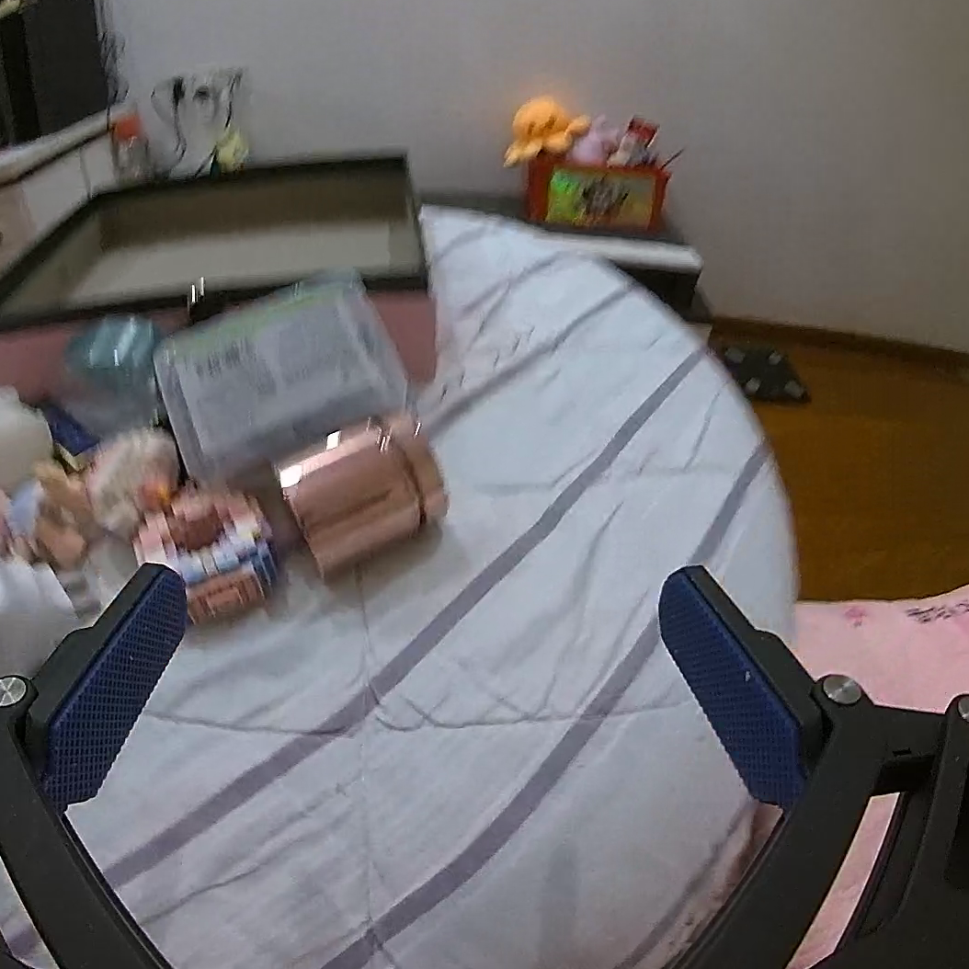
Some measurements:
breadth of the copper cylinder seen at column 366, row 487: 5 cm
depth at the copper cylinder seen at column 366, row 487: 19 cm
